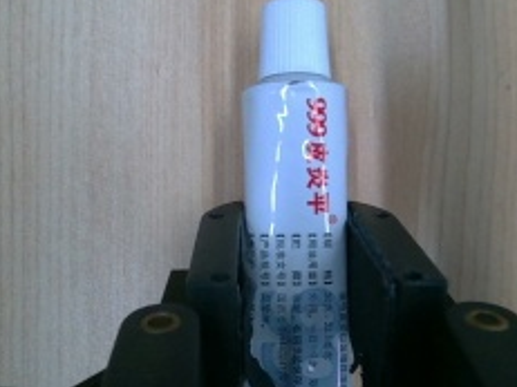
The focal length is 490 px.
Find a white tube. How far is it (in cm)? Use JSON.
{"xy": [296, 164], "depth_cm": 8.0}
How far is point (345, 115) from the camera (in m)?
0.082
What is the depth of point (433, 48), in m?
0.113
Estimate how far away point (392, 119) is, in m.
0.112
